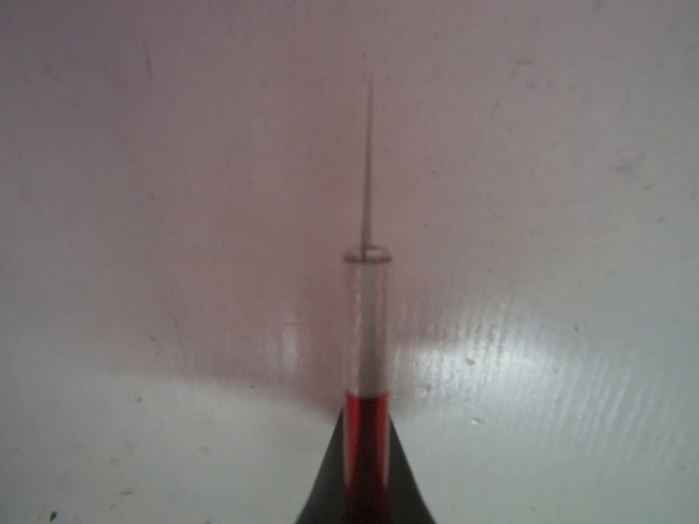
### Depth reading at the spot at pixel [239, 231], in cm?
7.6 centimetres or so.

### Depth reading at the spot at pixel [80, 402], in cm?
10.0 centimetres or so.

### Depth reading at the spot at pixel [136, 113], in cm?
6.9 centimetres or so.

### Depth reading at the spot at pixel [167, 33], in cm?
6.3 centimetres or so.

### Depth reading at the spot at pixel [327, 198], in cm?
7.2 centimetres or so.

